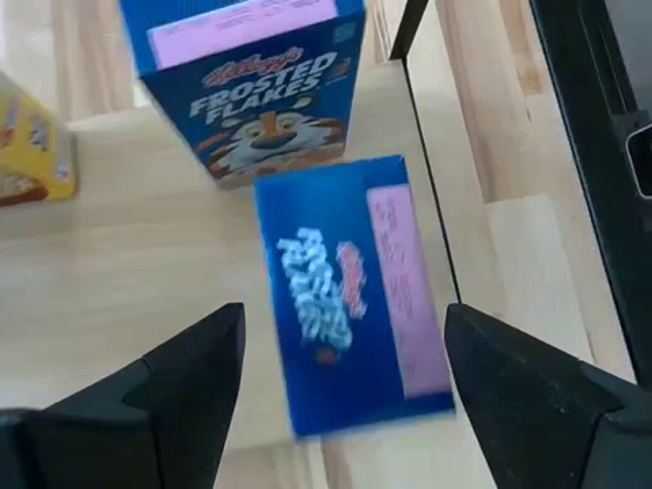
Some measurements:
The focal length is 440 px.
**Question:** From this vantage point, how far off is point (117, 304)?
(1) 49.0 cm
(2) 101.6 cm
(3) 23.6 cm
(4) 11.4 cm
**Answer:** 3

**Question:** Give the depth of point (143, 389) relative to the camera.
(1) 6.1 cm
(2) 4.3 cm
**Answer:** 1

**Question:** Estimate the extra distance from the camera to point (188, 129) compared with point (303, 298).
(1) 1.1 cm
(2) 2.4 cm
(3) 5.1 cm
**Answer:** 3

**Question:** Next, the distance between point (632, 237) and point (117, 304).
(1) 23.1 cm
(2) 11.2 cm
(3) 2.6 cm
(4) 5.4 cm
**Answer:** 1

